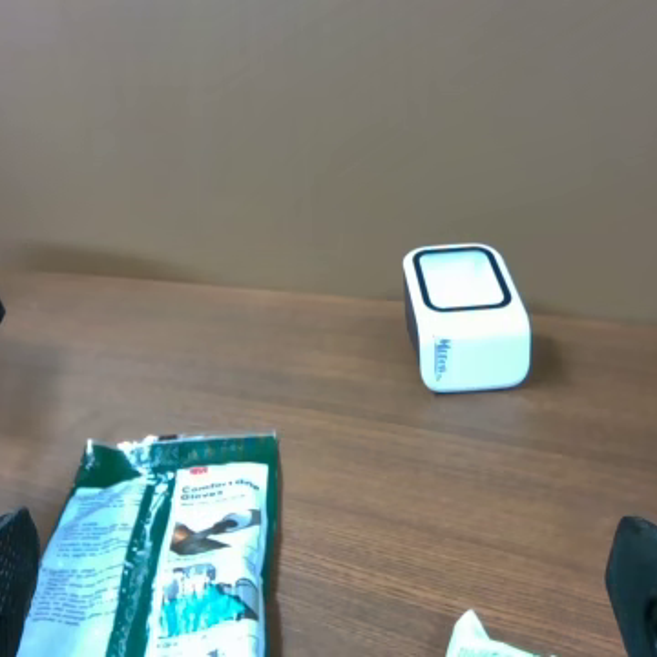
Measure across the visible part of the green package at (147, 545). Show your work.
Real size ≈ 13.0 cm
Edge pixels: (50, 545), (274, 545)
Size in the image = 274 − 50 = 224 px
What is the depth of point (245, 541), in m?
0.324
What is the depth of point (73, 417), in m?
0.488
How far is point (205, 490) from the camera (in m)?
0.370
